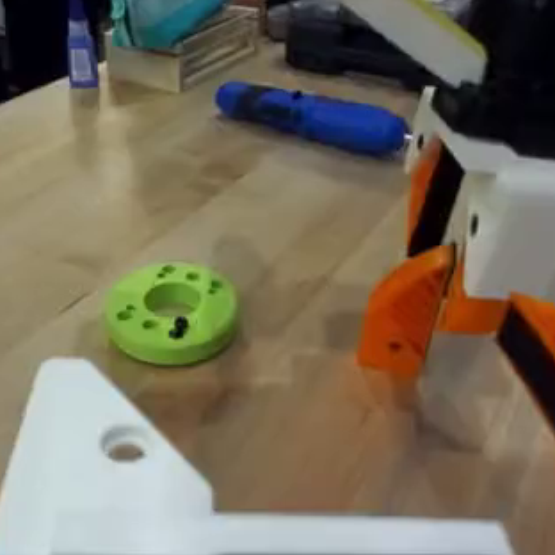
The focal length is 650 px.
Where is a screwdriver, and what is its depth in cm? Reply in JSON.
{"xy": [317, 118], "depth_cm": 64.4}
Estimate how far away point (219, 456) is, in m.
0.355
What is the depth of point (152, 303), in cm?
44.3
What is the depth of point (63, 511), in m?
0.097
